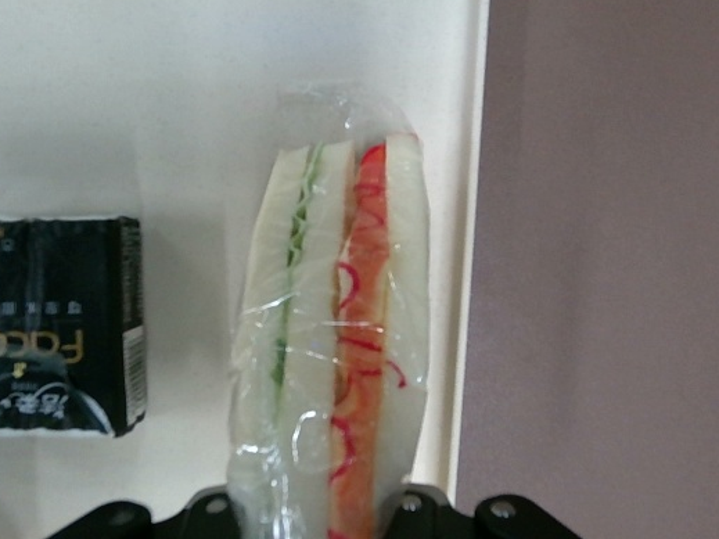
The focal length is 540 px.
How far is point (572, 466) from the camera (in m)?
0.215
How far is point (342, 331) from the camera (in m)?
0.129
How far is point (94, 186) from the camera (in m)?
0.194
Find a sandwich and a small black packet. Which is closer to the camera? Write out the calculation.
Sandwich: at (335, 342), depth: about 12.8 cm
Small black packet: at (46, 326), depth: about 16.8 cm
Comparison: 12.8 < 16.8
Answer: sandwich
